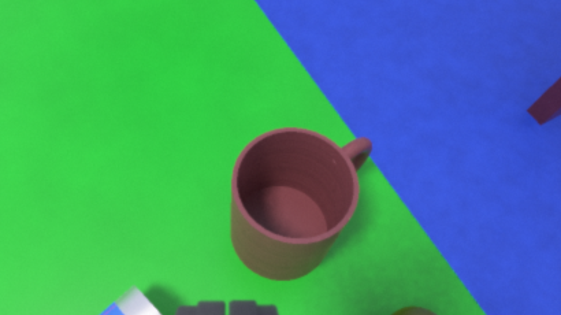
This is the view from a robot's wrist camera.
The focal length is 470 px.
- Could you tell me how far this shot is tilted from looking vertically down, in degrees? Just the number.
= 29
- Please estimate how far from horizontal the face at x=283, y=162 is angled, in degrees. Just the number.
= 90
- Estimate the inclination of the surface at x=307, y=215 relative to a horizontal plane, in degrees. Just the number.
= 0
